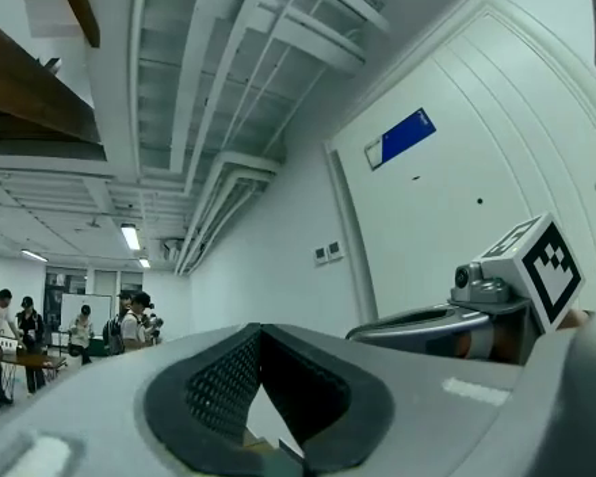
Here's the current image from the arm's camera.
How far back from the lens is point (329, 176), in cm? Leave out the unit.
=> 106.7
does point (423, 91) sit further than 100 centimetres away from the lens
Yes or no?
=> no
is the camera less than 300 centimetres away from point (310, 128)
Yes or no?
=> yes
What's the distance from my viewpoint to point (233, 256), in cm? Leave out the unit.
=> 222.4
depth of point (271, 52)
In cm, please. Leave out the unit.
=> 87.0
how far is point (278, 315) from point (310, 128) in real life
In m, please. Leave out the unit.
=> 1.289
